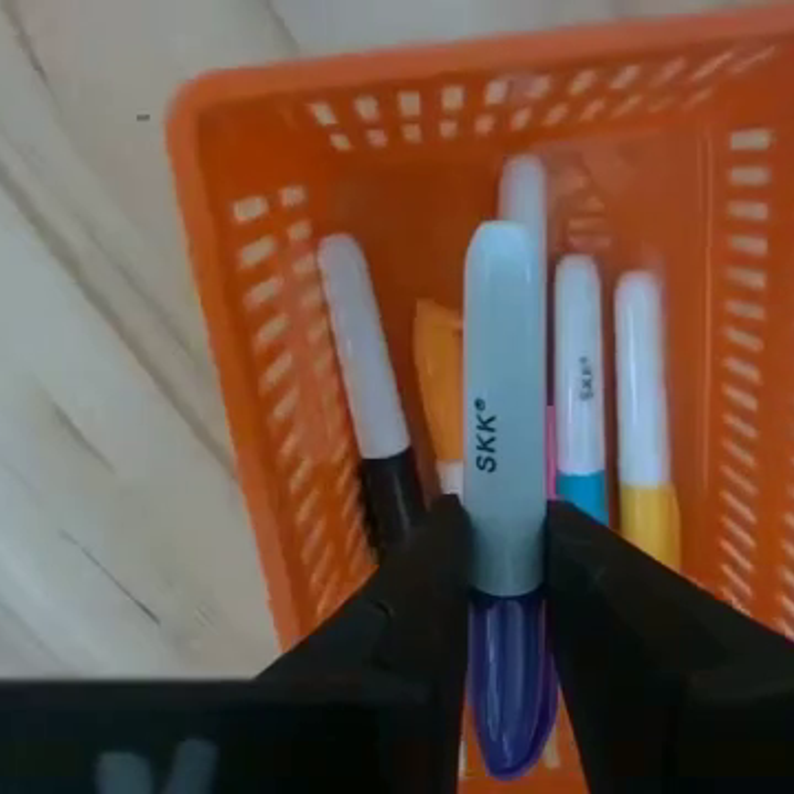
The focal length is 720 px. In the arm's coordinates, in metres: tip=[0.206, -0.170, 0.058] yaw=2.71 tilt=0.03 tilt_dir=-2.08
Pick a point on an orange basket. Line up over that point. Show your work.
Orange basket: at (733, 131)
Going straight down, the gripper lands at: (504, 521)
Gap right in the image ≈ 0.051 m
Gap up in the image ≈ 0.059 m
Image right, in the arm's axes = (cos(yaw), sin(yaw)) = (cos(2.71), sin(2.71)) = (-0.908, 0.418)
Image up, in the arm's axes = (-sin(yaw), cos(yaw)) = (-0.418, -0.908)
Move = gap right × image right + gap up × image up = 0.051 × (-0.908, 0.418) + 0.059 × (-0.418, -0.908) = (-0.071, -0.032) m
Goal = tip + move = (0.206, -0.170) + (-0.071, -0.032) = (0.135, -0.202) m
Distance to move = √((-0.071)² + (-0.032)²) = 0.078 m
Lined up already (within 0.02 m)? 0.078 ≥ 0.02, so no
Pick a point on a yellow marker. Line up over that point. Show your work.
Yellow marker: at (649, 521)
Going straight down, the gripper lands at: (504, 521)
Gap right in the image ≈ 0.042 m
Gap up in the image ≈ -0.031 m
Image right, in the arm's axes = (cos(yaw), sin(yaw)) = (cos(2.71), sin(2.71)) = (-0.908, 0.418)
Image up, in the arm's axes = (-sin(yaw), cos(yaw)) = (-0.418, -0.908)
Move = gap right × image right + gap up × image up = 0.042 × (-0.908, 0.418) + (-0.031) × (-0.418, -0.908) = (-0.025, 0.046) m
Goal = tip + move = (0.206, -0.170) + (-0.025, 0.046) = (0.181, -0.124) m
Distance to move = √((-0.025)² + 0.046²) = 0.052 m
Lined up already (within 0.02 m)? 0.052 ≥ 0.02, so no
